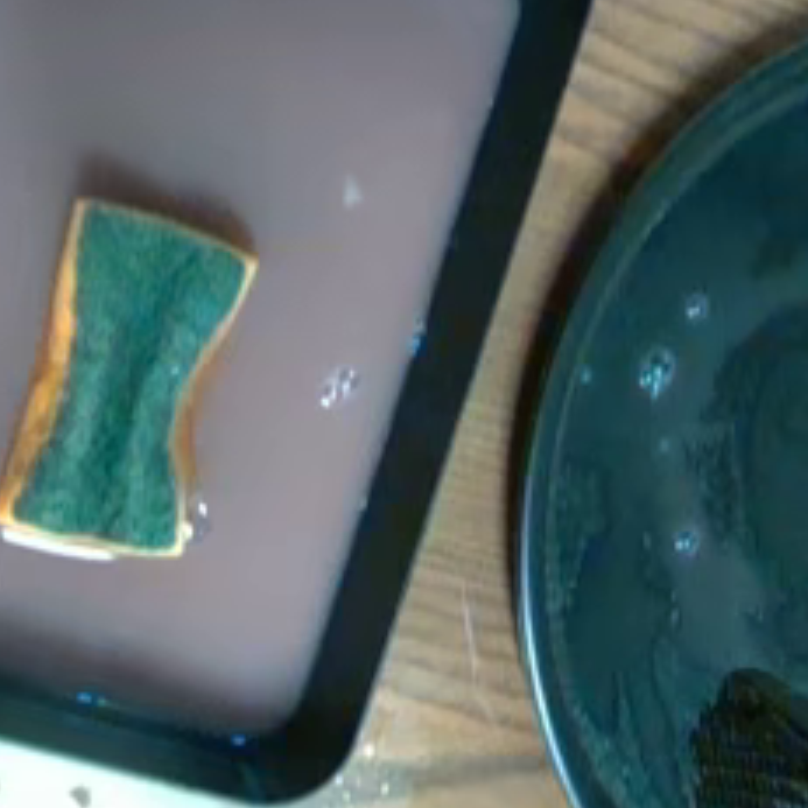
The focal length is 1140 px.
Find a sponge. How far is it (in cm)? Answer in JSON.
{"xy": [148, 288], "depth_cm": 31.8}
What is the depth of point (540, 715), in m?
0.348
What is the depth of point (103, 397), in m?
0.324
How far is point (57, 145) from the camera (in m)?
0.331
